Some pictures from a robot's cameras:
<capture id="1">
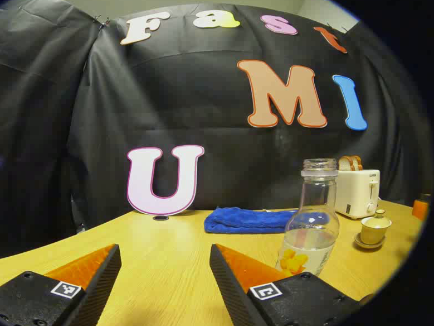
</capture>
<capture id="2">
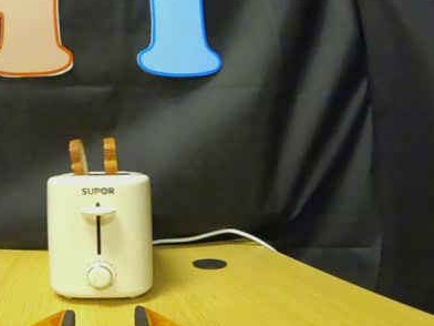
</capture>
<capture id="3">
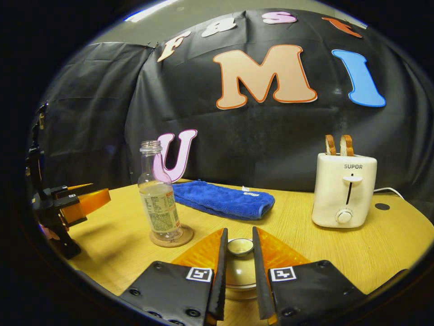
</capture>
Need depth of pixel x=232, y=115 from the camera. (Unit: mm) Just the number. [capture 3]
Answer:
558
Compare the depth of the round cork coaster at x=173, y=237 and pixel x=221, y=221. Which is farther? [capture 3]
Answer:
pixel x=221, y=221
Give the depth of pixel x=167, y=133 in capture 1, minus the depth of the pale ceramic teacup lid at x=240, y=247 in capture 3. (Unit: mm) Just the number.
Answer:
608
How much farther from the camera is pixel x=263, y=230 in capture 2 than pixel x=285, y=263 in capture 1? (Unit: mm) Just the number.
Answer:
606
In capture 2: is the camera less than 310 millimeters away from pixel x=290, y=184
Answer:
No.
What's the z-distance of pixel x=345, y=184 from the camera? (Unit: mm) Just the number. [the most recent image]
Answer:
181
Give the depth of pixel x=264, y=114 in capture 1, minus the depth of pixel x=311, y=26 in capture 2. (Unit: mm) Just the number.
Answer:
-102
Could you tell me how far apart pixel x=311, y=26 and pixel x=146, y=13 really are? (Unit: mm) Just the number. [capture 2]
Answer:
376
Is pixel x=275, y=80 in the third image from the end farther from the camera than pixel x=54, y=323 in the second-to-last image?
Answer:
Yes.
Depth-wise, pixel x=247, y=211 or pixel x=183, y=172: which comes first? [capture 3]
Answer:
pixel x=247, y=211
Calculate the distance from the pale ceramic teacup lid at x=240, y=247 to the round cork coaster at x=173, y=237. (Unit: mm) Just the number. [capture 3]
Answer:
188
